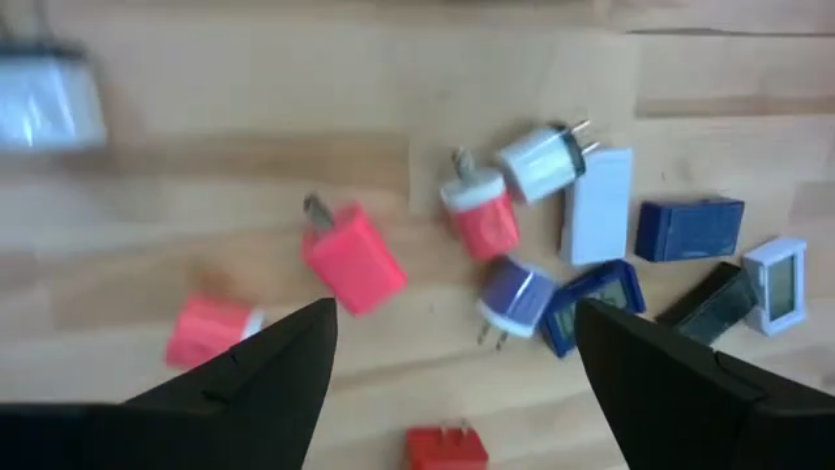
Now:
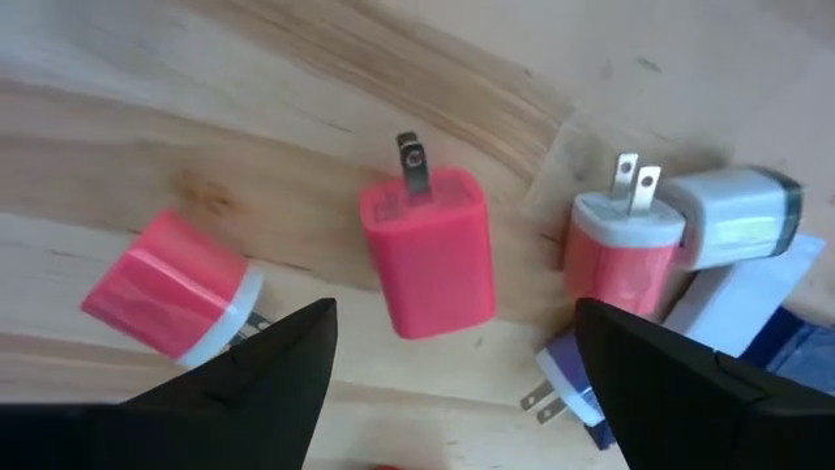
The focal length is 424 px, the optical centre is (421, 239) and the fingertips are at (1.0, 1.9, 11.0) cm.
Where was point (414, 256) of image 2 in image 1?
[335, 264]
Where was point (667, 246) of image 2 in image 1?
[497, 196]
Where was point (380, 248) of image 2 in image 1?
[314, 267]
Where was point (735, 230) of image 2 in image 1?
[537, 168]
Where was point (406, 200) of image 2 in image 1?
[321, 235]
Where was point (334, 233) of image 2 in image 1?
[300, 272]
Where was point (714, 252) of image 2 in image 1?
[537, 187]
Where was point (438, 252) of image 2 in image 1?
[348, 256]
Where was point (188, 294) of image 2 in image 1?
[218, 334]
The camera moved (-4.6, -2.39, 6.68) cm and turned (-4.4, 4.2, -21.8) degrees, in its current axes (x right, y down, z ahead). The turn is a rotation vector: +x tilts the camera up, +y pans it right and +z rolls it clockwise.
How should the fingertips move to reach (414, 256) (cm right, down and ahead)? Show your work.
Match in image 1: (335, 264)
Lens distortion: small
With the camera's turn undone = (335, 264) rotated by (4.4, -4.2, 21.8) degrees = (306, 192)
Disparity in x = 306 - 414 = -108 px
Pixels from centre = 306 - 421 = -115 px
Depth = (focal length · move right - pixels from centre · move ahead) / disparity = (424 · (-4.6) - (-115) · 6.68) / (-108) = (-1950.4 - (-768.2)) / (-108) = -1182.2 / (-108) = 10.9 cm
Right of the camera = (x - centre x) · depth / focal length = (414 - 421) · 10.9 / 424 = -0.2 cm
Down from the camera = (y - centre y) · depth / focal length = (256 - 239) · 10.9 / 424 = 0.4 cm
From the fingertips = (right, down, depth) - fingertips = (-0.2, 0.4, 10.9) - (1.0, 1.9, 11.0) = (-1.2, -1.5, -0.1) cm
Between the fingers? maybe
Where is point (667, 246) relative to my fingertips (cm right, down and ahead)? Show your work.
Match in image 1: (497, 196)
Lens distortion: small
With the camera's turn undone = (497, 196) rotated by (4.4, -4.2, 21.8) degrees = (483, 190)
Disparity in x = 483 - 667 = -184 px
Pixels from centre = 483 - 421 = 62 px
Depth = (focal length · move right - pixels from centre · move ahead) / disparity = (424 · (-4.6) - 62 · 6.68) / (-184) = (-1950.4 - 414.16) / (-184) = -2364.56 / (-184) = 12.9 cm
Right of the camera = (x - centre x) · depth / focal length = (667 - 421) · 12.9 / 424 = 7.5 cm
Down from the camera = (y - centre y) · depth / focal length = (246 - 239) · 12.9 / 424 = 0.2 cm
From the fingertips = (right, down, depth) - fingertips = (7.5, 0.2, 12.9) - (1.0, 1.9, 11.0) = (6.5, -1.7, 1.9) cm
Between the fingers? no
